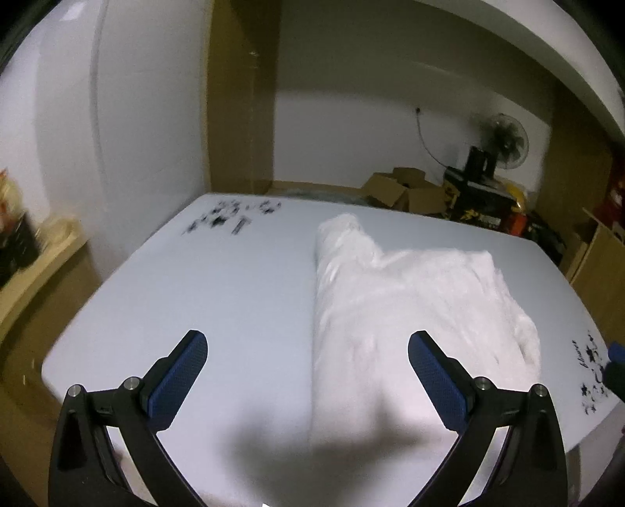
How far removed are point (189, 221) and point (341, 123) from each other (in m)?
1.75

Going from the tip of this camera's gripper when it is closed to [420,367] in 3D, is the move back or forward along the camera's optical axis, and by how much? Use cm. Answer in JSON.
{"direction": "back", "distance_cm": 2.7}

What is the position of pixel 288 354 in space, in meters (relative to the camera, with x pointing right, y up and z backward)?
(-0.032, -0.131, -0.324)

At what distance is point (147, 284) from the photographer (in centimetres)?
42.1

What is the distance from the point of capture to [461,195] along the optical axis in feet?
4.93

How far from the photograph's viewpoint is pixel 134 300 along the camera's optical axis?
379 millimetres

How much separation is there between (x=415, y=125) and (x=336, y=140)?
724 mm

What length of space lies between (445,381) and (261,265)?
45.0cm

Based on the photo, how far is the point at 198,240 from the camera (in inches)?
22.44

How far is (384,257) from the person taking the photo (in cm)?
36.4

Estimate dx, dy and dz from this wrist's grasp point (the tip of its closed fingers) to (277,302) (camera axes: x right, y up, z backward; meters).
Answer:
(-0.057, -0.035, -0.281)

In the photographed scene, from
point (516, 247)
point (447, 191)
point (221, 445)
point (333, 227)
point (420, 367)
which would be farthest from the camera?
point (447, 191)

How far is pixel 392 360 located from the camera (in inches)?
8.22

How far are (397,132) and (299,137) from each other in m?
0.88

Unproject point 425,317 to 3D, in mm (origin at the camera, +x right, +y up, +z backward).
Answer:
(124, -59, -236)

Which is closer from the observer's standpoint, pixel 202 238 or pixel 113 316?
pixel 113 316

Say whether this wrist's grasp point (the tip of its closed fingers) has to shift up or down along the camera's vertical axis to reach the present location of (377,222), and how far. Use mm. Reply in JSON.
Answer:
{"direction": "up", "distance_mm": 153}

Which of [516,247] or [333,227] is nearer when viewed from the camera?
[333,227]

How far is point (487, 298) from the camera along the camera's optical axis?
24.9 centimetres

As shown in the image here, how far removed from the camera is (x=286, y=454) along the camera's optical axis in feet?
0.68

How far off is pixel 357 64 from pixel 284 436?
2318mm

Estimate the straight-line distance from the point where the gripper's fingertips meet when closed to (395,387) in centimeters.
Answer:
12.8

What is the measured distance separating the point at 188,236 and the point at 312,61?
1.95 metres

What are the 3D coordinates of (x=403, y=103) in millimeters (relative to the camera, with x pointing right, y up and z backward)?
(796, 1375, -1626)

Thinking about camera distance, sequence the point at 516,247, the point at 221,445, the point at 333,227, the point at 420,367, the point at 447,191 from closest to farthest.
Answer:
the point at 420,367 → the point at 221,445 → the point at 333,227 → the point at 516,247 → the point at 447,191

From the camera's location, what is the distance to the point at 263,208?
2.424 ft

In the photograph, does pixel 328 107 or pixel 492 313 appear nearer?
pixel 492 313
